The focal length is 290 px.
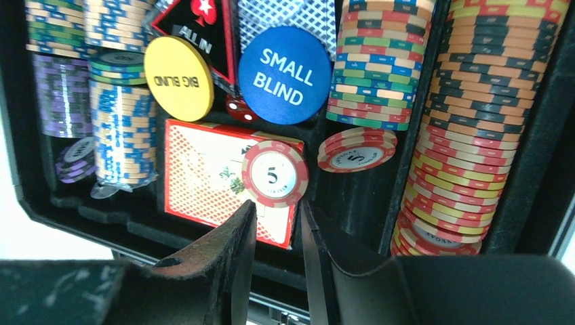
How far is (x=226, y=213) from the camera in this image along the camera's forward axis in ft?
0.61

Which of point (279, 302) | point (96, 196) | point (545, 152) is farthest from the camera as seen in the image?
point (96, 196)

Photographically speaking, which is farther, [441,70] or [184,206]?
[184,206]

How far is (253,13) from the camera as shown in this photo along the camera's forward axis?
0.472ft

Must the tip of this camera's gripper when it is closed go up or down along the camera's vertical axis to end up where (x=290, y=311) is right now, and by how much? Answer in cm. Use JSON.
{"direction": "down", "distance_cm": 6.0}

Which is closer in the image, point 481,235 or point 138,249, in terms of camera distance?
point 481,235

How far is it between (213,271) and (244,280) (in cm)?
4.9

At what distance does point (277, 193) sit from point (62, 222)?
162mm

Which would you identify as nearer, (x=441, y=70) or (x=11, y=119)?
(x=441, y=70)

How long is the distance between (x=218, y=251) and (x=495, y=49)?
0.392 feet

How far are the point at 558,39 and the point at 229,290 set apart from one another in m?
0.15

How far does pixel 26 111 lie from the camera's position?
200mm

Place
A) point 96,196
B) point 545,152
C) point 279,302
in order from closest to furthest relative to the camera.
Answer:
1. point 545,152
2. point 279,302
3. point 96,196

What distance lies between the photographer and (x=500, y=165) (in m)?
0.12

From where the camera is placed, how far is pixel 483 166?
118 mm

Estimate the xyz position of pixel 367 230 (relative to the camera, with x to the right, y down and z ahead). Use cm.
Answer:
(4.7, 3.9, 17.3)

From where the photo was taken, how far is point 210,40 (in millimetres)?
150

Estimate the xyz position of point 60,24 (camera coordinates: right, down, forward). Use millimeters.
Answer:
(-134, -83, 171)

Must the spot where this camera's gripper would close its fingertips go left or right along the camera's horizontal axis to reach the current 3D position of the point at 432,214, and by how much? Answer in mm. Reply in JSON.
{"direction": "right", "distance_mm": 68}

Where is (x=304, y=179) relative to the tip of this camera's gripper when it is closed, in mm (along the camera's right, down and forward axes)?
(13, -12, 10)

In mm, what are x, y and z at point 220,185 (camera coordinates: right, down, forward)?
(-42, 13, 181)

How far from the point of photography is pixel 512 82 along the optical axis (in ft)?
0.35

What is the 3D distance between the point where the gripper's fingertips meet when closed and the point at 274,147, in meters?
0.03

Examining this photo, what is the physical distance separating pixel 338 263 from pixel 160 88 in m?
0.15

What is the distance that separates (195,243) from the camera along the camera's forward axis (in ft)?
0.30

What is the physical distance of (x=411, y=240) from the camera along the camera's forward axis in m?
0.14

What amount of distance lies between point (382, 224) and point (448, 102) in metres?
0.07
